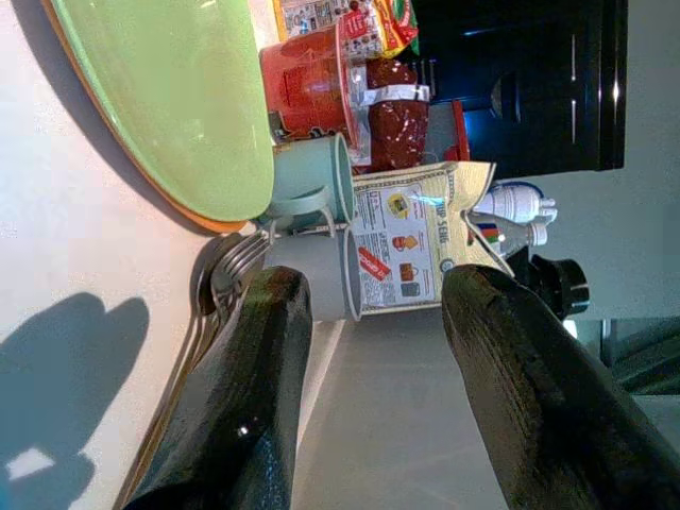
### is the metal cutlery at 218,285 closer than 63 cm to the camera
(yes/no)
Yes.

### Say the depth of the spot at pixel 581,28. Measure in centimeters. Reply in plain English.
It's 61 cm away.

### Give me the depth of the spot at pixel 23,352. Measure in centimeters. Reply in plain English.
Roughly 14 cm.

